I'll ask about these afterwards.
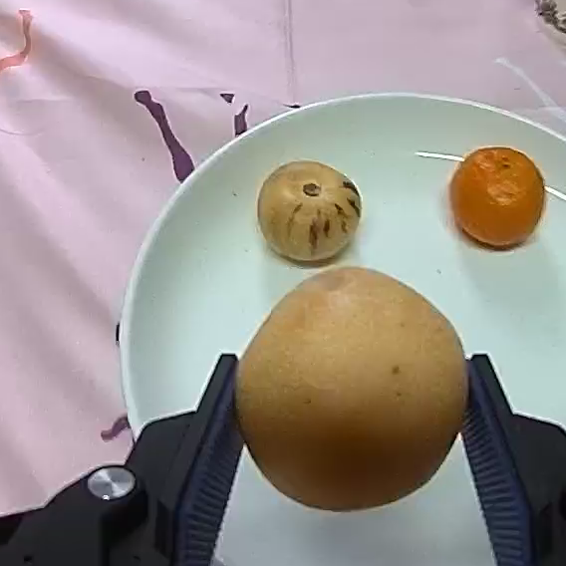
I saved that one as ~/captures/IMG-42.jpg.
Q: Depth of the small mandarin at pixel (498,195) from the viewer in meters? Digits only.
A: 0.271
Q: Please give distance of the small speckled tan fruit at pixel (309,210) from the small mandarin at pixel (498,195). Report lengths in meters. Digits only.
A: 0.085
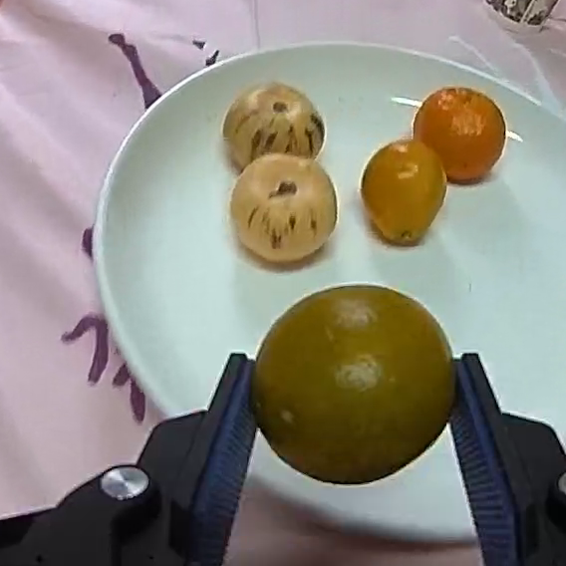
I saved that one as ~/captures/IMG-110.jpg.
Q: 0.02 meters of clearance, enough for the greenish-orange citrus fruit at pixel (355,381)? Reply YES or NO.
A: NO
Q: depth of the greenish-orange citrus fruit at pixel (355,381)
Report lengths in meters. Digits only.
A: 0.102
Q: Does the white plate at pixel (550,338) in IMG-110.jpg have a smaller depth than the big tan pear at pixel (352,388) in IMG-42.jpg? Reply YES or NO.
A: NO
